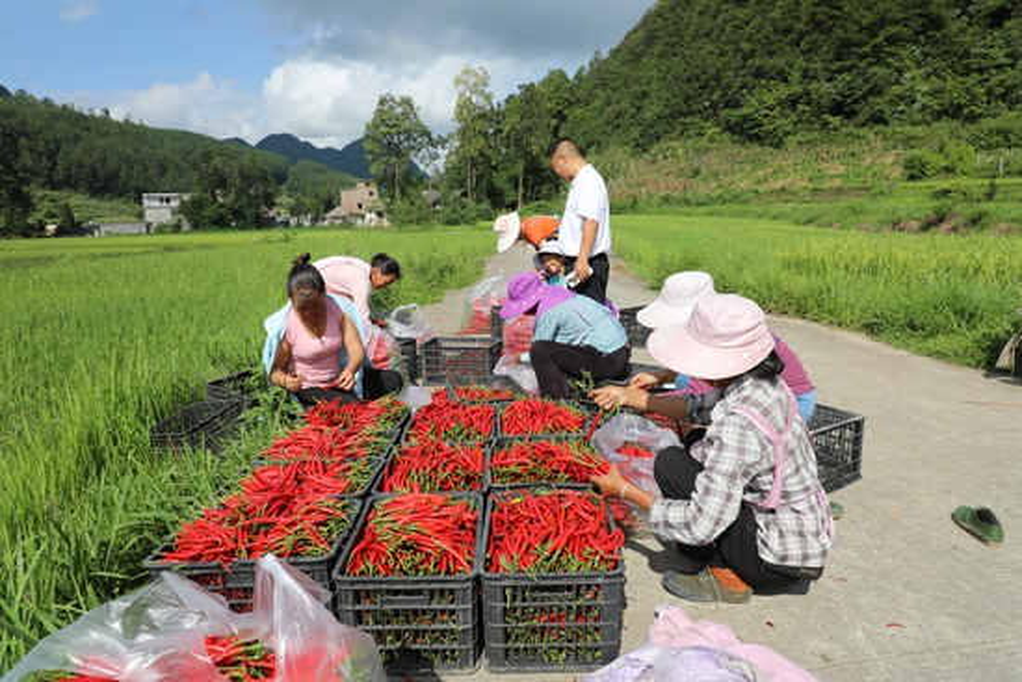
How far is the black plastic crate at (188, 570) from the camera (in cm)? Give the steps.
Edges: (150, 554), (230, 574)
Real span ≈ 31.2 cm
Apparent span = √((230 − 150)² + (574 − 554)²) = 82 px
Focal length ≈ 630 px
Distance from the camera = focal length × real span / apparent span = 630 × 31.2 / 82 = 239.7 cm
